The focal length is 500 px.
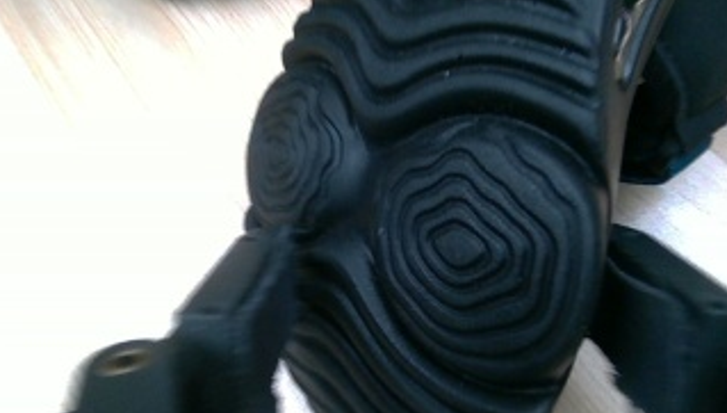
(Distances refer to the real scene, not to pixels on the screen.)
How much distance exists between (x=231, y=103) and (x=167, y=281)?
0.200 feet

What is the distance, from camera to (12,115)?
190 millimetres

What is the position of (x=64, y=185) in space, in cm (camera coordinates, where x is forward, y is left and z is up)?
(17.3, 10.0, 0.7)

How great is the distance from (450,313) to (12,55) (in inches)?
8.22

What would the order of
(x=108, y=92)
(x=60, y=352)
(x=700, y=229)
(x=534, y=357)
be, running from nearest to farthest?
1. (x=534, y=357)
2. (x=700, y=229)
3. (x=60, y=352)
4. (x=108, y=92)

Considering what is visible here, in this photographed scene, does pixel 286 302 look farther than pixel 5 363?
No

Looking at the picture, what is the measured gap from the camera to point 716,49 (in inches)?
3.50

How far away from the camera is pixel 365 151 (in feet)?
0.270

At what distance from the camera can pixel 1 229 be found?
17.2cm

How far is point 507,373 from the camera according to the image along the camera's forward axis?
7.1cm

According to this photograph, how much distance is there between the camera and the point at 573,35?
0.214ft

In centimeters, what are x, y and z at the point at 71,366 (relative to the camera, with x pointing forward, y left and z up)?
(14.9, 8.5, -4.7)

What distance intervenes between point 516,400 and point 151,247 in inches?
4.83

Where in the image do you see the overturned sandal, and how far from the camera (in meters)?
(450,208), 0.072 meters

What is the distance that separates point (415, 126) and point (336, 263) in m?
0.026

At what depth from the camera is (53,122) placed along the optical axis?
184mm

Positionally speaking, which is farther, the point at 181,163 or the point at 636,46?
the point at 181,163

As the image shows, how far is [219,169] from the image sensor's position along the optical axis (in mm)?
161
